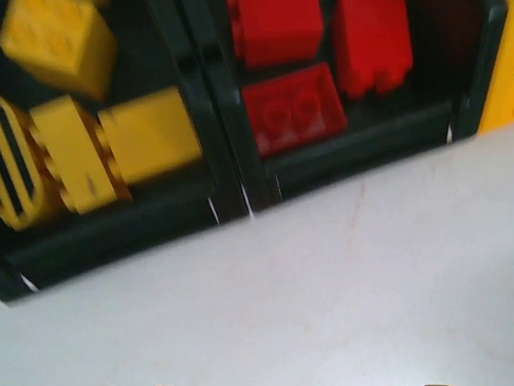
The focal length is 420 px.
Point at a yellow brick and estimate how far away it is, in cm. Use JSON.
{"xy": [60, 39], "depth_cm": 18.0}
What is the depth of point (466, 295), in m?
0.242
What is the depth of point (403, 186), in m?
0.237
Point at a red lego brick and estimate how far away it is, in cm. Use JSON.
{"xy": [370, 29], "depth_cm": 19.8}
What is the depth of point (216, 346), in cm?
22.9
